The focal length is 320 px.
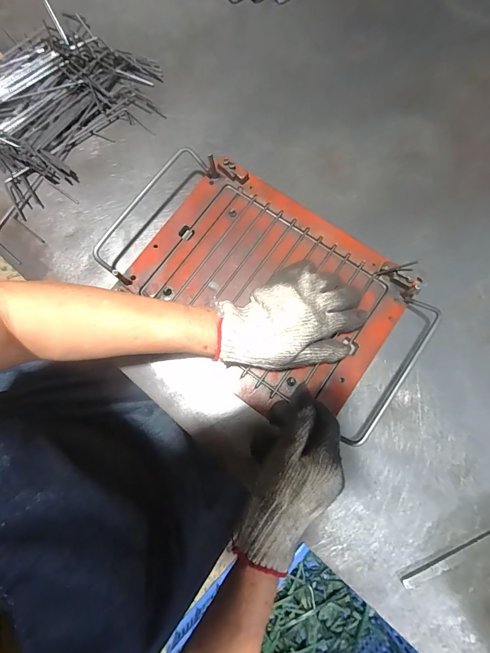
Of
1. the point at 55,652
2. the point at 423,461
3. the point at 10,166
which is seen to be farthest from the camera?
the point at 10,166

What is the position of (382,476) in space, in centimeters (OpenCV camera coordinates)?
(15.3, 16.8, 36.3)

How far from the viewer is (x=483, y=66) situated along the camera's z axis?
1.630 feet

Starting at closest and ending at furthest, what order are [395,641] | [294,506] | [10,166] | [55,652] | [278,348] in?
[55,652], [294,506], [278,348], [10,166], [395,641]

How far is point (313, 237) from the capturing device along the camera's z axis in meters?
0.41

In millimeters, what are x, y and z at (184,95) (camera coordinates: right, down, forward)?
(-88, -336, 472)

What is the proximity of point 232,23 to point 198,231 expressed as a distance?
36.6 cm

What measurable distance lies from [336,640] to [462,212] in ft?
3.65

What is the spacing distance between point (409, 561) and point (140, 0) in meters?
0.85

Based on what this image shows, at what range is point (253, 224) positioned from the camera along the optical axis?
0.41 m

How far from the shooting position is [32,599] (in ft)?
0.62

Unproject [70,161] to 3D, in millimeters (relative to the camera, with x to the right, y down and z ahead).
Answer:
(-240, -227, 442)

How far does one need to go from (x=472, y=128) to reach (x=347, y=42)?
221mm

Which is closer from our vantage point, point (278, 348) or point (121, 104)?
point (278, 348)

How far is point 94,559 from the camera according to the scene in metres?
0.24

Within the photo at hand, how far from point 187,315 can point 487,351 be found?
35.6 cm

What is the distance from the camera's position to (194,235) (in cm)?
41.2

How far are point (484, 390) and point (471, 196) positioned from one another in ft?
0.87

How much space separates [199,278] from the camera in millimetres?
399

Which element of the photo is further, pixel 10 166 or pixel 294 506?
pixel 10 166

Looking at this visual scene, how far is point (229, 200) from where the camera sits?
421 millimetres

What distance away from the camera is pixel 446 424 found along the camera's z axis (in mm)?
374

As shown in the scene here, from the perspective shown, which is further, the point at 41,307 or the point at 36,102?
the point at 36,102
